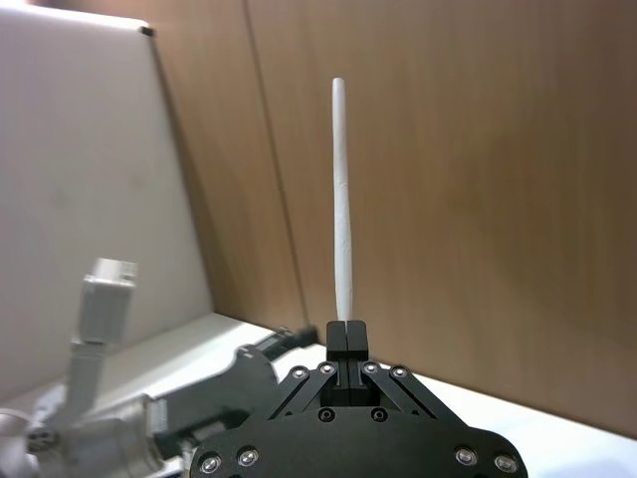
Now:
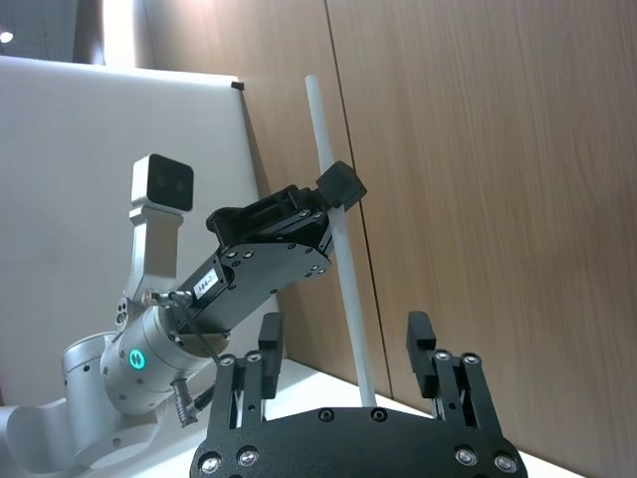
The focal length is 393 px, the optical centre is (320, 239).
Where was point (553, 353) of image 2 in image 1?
[440, 285]
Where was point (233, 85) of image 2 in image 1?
[142, 30]
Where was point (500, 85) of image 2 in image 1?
[395, 39]
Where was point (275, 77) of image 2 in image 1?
[186, 22]
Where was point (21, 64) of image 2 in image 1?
out of view
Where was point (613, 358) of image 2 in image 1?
[483, 286]
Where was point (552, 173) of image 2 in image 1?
[438, 124]
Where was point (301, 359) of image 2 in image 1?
[227, 312]
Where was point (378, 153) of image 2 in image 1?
[290, 105]
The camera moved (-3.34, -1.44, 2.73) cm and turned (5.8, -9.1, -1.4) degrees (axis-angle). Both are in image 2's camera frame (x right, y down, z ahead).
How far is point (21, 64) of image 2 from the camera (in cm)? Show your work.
In image 1: out of view, so can't triangulate
Depth ≈ 68.6 cm
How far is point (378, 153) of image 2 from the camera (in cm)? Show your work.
In image 1: (290, 105)
Lens distortion: small
Without the rotation = (290, 105) rotated by (-5.8, 9.1, 1.4) degrees = (355, 148)
Disparity in x = 355 - 378 = -23 px
Pixels from centre = 355 - 320 = 35 px
Depth = (focal length · move right - pixels from centre · move ahead) / disparity = (393 · (-3.34) - 35 · 2.73) / (-23) = (-1312.62 - 95.55) / (-23) = -1408.17 / (-23) = 61.2 cm
